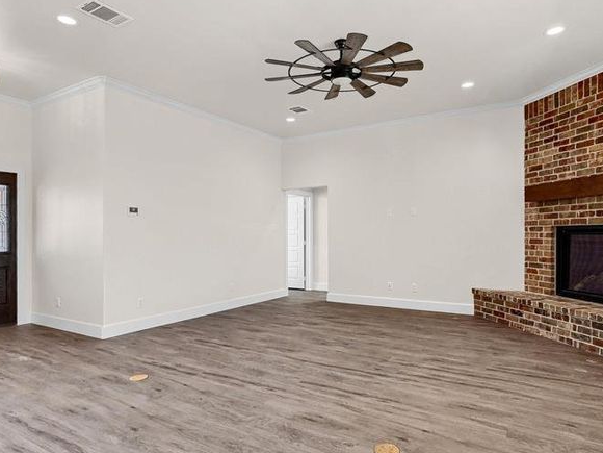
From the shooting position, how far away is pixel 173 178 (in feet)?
18.4

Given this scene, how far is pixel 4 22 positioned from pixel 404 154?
200 inches

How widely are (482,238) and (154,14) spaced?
191 inches

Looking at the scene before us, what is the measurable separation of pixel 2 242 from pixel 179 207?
7.49 feet

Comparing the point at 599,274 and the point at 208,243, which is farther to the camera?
the point at 208,243

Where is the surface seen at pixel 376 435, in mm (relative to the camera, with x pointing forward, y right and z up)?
(2327, 445, -1232)

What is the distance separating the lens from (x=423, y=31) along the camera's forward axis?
146 inches

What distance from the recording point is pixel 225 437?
2.34 metres

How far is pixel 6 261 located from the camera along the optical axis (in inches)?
215

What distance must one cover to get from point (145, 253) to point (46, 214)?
1471 millimetres

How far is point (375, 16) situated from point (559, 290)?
396cm

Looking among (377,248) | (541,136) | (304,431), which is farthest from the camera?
(377,248)

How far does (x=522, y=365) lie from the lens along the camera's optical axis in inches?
139

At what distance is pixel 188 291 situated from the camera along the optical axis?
577 centimetres

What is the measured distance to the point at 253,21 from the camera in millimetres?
3541

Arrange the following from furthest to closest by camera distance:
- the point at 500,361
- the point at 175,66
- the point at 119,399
1. the point at 175,66
2. the point at 500,361
3. the point at 119,399

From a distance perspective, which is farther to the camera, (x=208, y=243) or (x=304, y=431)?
(x=208, y=243)

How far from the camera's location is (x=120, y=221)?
4945mm

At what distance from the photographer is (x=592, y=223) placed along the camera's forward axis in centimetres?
452

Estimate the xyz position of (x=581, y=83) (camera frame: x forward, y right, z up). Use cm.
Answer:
(470, 322, 162)

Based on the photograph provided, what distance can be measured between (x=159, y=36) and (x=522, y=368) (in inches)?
172

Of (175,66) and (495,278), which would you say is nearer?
(175,66)

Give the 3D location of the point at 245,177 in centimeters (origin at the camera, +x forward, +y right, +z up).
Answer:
(693, -92, 80)
